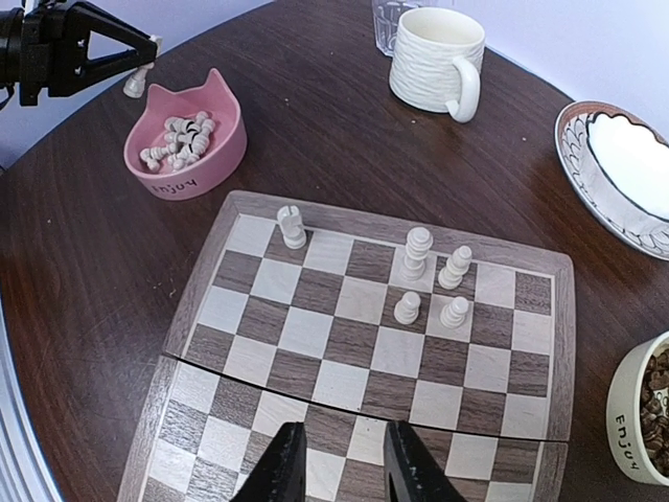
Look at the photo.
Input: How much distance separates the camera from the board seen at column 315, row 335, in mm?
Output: 226 mm
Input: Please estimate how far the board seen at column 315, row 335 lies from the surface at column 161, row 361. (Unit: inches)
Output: 4 in
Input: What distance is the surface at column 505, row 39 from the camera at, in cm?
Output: 41 cm
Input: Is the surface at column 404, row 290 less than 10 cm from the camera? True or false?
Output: false
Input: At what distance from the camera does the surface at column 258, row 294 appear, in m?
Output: 0.24 m
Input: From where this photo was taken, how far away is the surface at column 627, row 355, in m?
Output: 0.22 m
